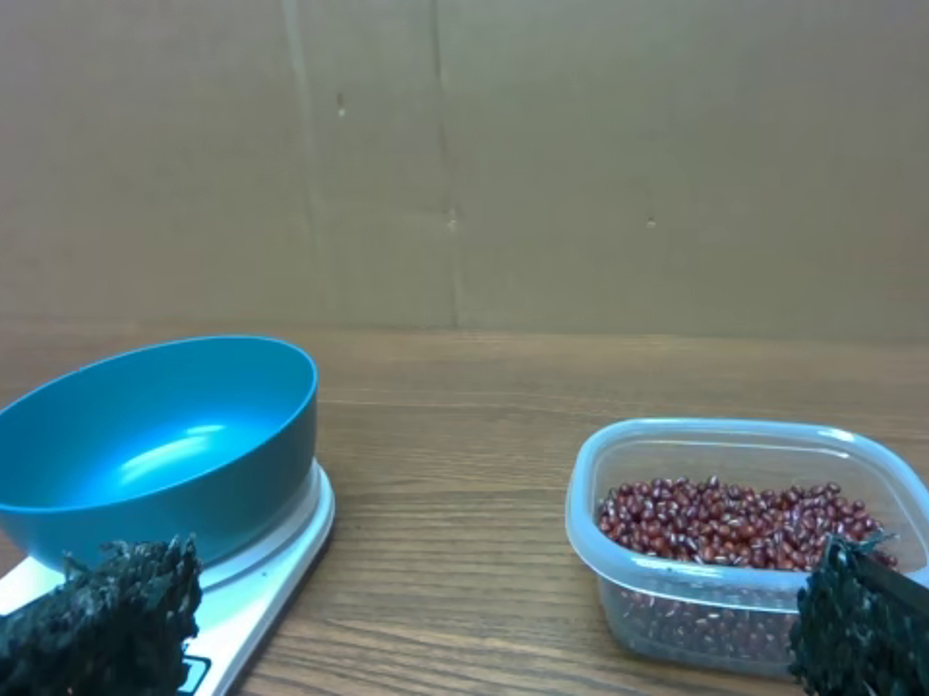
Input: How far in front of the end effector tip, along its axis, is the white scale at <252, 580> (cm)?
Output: 16.5 centimeters
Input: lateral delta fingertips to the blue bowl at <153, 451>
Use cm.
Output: left 22.0 centimeters
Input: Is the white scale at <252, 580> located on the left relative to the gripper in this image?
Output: yes
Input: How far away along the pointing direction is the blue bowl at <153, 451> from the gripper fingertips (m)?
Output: 0.249 meters
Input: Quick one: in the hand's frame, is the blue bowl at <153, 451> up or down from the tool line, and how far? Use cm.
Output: down 14.8 centimeters
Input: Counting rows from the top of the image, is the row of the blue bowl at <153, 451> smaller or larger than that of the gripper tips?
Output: smaller
